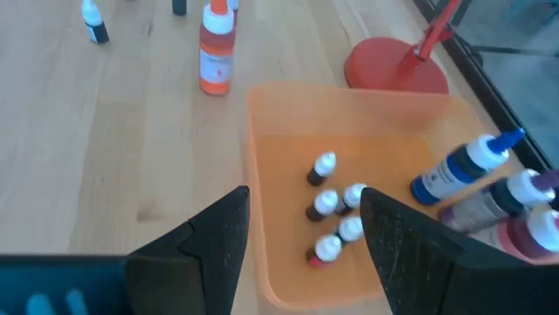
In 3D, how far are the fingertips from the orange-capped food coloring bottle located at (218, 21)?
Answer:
21.4 centimetres.
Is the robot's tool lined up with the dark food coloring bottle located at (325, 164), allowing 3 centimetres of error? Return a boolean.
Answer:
False
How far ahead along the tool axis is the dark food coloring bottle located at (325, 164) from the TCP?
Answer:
15.0 centimetres.
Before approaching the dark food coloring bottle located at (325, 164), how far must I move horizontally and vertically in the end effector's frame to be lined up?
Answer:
Right 3.1 centimetres, down 4.4 centimetres.
